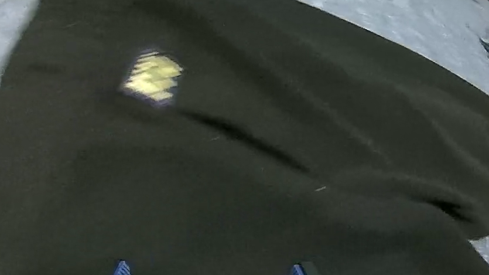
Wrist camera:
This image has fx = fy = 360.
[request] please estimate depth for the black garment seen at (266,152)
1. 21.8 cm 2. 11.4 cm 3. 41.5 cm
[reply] 1
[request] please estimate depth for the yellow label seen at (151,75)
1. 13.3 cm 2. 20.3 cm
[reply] 2
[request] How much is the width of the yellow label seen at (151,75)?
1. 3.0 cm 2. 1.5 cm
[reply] 1
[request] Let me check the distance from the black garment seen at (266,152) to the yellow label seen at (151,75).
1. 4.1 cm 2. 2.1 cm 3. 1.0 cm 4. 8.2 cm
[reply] 4
